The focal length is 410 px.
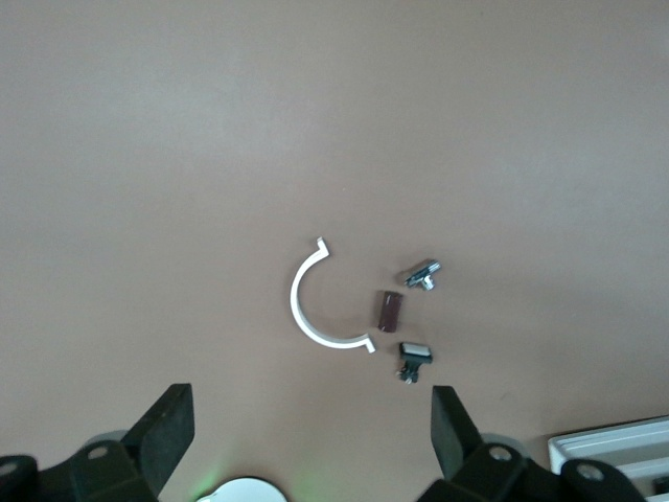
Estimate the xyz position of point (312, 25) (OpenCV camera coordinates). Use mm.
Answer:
(-37, -330, 577)

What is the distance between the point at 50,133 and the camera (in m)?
0.603

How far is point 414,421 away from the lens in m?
0.691

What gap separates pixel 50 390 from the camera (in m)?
0.677

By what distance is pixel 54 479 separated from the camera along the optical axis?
102 mm

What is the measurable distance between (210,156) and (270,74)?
149mm

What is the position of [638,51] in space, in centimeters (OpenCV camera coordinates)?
(43.7, -29.6, 58.6)

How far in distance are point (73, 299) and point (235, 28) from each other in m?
0.491

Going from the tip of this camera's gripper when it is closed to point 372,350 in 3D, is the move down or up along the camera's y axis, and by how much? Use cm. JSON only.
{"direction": "down", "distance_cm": 9.0}

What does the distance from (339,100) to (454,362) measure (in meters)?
0.455

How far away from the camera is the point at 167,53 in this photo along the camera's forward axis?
22.97 inches

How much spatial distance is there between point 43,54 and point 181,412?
67.4 cm

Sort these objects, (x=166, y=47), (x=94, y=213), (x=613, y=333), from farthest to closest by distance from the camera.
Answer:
(x=613, y=333), (x=94, y=213), (x=166, y=47)

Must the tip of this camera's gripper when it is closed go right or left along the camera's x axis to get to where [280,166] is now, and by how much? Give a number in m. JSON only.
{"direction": "left", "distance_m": 0.076}

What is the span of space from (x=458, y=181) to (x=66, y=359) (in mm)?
699

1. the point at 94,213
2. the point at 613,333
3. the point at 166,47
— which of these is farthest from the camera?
the point at 613,333

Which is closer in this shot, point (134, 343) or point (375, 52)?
point (375, 52)

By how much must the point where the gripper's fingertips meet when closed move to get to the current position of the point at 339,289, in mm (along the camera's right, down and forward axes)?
(13, -9, 484)

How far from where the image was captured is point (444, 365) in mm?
673

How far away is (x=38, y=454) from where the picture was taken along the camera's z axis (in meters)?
0.698

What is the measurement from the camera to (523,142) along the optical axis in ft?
1.996

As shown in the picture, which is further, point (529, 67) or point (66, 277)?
point (66, 277)

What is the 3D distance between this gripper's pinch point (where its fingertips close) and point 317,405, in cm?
55.5

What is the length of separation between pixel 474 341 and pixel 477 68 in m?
0.423

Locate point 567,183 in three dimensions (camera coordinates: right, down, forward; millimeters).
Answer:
(353, -111, 620)

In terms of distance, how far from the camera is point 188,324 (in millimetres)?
658

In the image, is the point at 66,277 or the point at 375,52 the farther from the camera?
the point at 66,277
